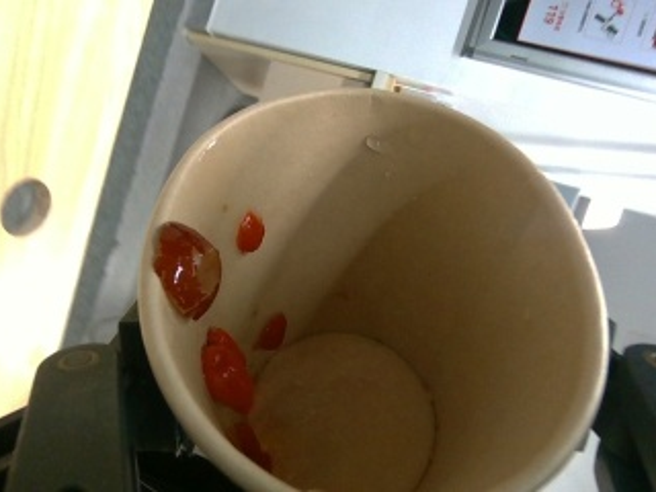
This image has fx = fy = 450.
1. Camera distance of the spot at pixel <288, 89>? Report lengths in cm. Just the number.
148.1
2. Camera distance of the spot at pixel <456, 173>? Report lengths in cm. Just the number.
10.9
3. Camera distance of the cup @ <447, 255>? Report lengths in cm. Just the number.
12.5
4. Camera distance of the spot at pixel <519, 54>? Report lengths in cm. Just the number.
133.6
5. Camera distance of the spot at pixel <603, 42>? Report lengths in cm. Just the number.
129.6
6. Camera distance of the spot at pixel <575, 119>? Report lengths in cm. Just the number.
134.9
